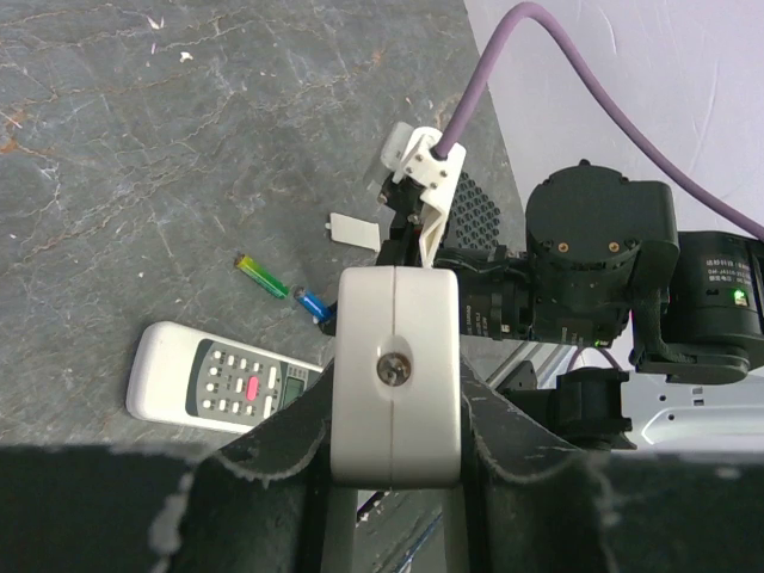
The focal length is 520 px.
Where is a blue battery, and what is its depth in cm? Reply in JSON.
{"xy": [313, 305], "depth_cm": 39.1}
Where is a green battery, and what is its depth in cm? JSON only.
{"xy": [250, 267], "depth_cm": 34.6}
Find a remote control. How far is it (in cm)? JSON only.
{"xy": [211, 382], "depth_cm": 29.9}
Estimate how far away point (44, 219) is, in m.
0.258
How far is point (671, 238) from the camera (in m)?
0.228
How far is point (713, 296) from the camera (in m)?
0.273
